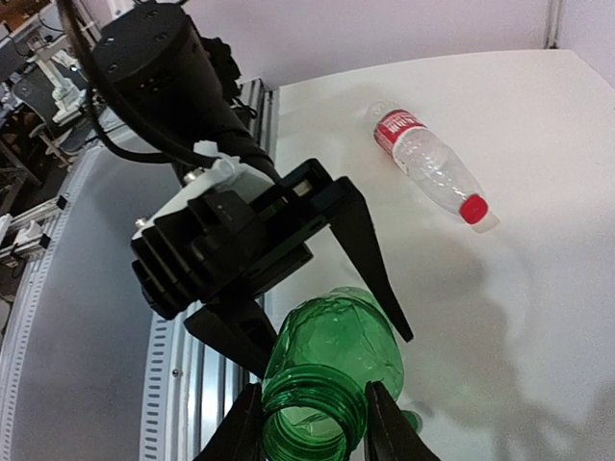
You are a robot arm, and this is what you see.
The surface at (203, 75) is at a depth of 6.0 inches.
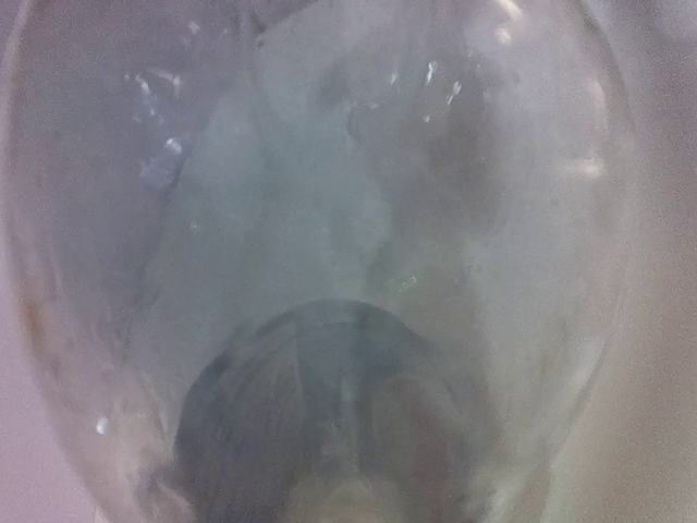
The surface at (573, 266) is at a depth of 5.8 inches.
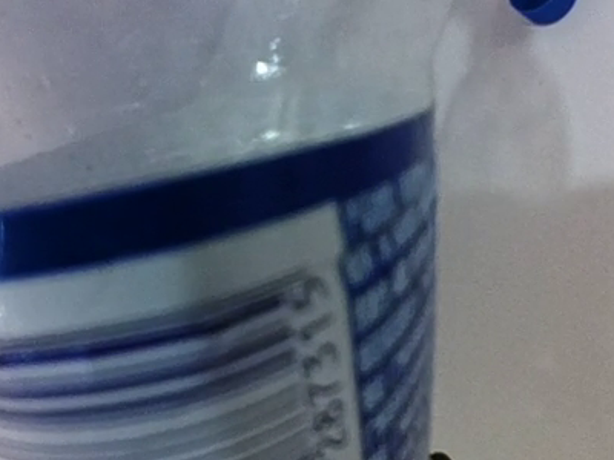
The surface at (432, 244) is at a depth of 8.6 inches.
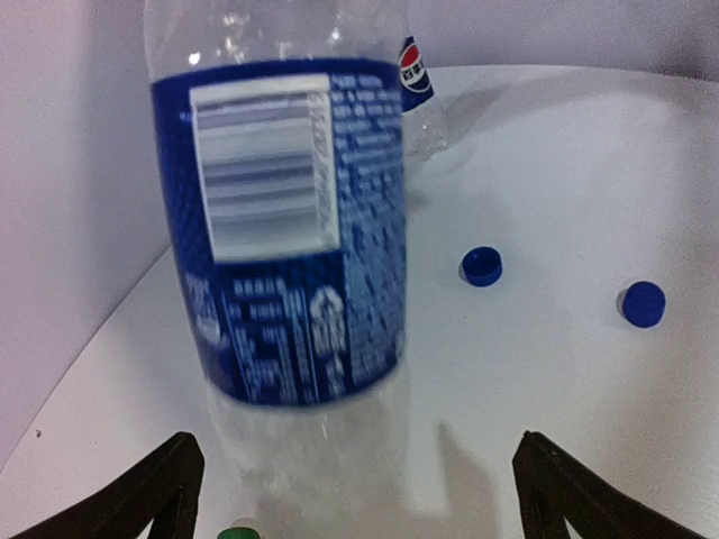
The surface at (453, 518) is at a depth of 7.0 inches.
